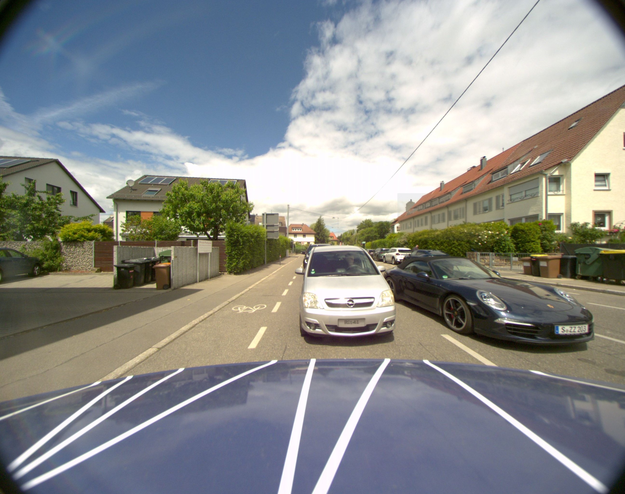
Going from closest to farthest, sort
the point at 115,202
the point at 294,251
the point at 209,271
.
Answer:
the point at 209,271 → the point at 115,202 → the point at 294,251

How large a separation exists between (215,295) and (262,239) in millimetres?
9905

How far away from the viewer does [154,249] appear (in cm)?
1247

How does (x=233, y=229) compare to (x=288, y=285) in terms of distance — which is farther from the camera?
(x=233, y=229)

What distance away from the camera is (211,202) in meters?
12.3

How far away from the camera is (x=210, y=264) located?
11125mm

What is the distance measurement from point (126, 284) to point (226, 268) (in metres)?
4.68

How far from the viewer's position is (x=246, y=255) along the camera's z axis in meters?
13.3

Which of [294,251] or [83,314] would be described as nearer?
[83,314]

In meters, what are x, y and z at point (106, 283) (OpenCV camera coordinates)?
(-9.60, 1.58, 10.17)

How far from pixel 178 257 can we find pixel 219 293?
2196 mm

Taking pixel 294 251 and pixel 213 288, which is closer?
pixel 213 288

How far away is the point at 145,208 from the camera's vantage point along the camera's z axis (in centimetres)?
2308

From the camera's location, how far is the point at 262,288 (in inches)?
368

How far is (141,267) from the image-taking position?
28.9 feet

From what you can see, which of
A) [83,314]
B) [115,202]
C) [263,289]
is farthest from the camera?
[115,202]

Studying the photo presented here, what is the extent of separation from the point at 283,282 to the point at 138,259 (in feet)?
22.3

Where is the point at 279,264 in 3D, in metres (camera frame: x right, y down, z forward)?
(-3.27, 1.47, 21.04)

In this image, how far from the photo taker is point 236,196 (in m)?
13.6

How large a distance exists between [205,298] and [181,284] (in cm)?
211

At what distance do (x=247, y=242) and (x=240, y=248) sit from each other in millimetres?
1198

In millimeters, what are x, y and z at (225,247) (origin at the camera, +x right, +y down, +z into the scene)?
(-5002, -108, 12467)

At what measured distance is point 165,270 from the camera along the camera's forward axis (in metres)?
8.01
